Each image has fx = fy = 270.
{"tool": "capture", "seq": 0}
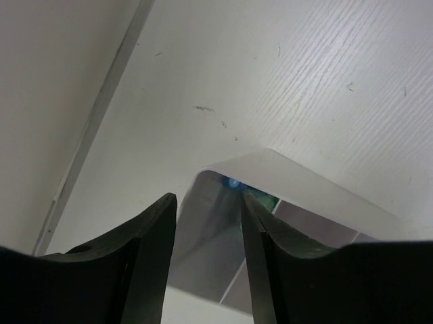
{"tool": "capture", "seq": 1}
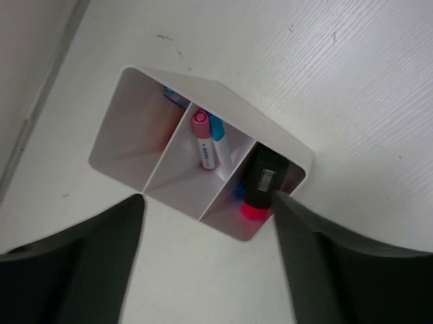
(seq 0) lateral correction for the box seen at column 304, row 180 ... Right by 0.076m.
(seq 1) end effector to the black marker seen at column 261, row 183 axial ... 0.050m.
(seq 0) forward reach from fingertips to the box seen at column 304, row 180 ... 0.047m.
